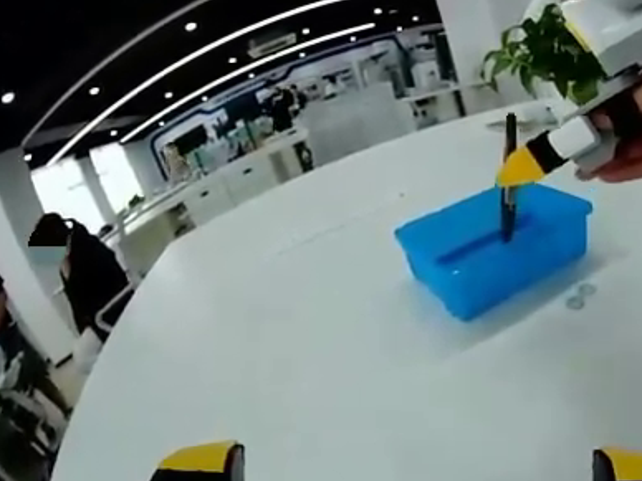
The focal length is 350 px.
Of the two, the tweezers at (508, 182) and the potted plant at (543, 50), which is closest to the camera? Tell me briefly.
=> Looks like the tweezers.
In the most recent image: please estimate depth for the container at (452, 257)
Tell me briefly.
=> I'd say 358 millimetres.
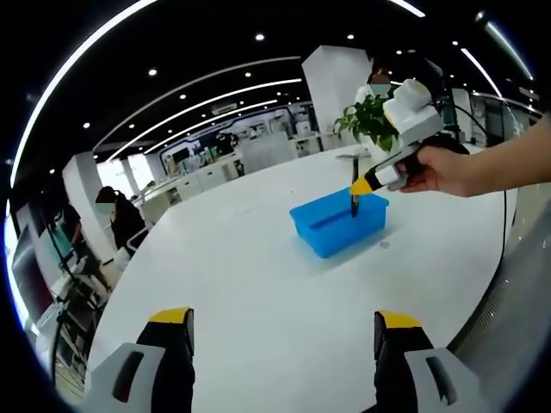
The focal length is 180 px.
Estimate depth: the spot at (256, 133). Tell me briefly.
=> Estimated at 4639 millimetres.
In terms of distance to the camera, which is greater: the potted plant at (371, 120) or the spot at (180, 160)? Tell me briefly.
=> Looks like the spot at (180, 160).
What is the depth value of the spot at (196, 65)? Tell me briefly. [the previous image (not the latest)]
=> It's 4796 millimetres away.
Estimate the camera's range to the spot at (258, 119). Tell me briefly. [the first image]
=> The camera is 4995 millimetres from the spot at (258, 119).
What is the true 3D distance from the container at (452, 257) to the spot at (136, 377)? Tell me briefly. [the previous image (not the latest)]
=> 475 millimetres or so.
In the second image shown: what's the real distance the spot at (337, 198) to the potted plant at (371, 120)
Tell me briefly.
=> roughly 450 millimetres
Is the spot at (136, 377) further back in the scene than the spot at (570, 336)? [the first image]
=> Yes
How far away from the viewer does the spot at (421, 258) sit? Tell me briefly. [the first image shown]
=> Close to 302 millimetres.
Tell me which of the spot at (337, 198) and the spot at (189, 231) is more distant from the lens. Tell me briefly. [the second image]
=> the spot at (189, 231)
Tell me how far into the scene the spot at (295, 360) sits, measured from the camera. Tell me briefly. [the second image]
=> Close to 166 millimetres.
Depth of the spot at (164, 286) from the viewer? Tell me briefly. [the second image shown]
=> I'd say 338 millimetres.
